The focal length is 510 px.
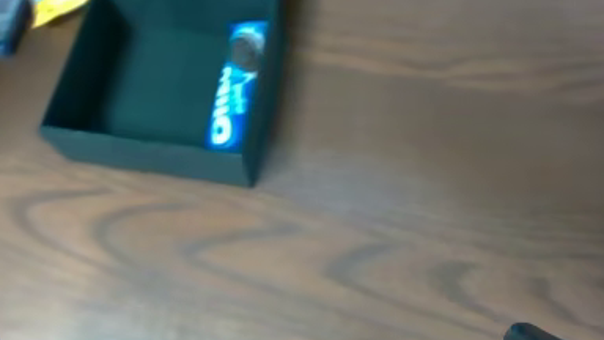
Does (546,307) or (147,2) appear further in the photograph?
(147,2)

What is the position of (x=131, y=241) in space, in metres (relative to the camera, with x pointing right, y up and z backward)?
(-0.168, -0.070, -0.485)

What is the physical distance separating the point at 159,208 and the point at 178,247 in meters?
0.046

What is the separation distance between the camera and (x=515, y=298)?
458 mm

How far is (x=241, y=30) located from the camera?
522 millimetres

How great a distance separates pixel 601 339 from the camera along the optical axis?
1.455ft

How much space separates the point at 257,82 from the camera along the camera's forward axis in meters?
0.488

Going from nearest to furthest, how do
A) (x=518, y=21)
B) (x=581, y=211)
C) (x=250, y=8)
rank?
(x=581, y=211), (x=250, y=8), (x=518, y=21)

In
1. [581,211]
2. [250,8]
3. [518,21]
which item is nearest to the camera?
[581,211]

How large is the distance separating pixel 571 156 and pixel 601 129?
0.042 metres

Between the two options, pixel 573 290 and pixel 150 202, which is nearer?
pixel 573 290

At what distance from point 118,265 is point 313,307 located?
0.625ft

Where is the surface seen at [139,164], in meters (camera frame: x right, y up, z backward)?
(-0.164, 0.005, -0.499)

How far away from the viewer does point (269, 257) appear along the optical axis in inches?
18.78

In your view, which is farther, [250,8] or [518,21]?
[518,21]

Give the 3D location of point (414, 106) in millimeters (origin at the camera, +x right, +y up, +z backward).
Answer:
(112, 64, -535)

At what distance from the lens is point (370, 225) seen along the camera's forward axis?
48.7 cm

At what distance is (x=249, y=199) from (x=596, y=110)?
34.6 centimetres

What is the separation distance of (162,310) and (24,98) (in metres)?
0.302

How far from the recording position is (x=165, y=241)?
485mm

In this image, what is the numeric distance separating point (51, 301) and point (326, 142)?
0.311 m

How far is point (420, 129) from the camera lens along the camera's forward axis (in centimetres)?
52.4

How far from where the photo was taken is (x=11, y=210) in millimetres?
501
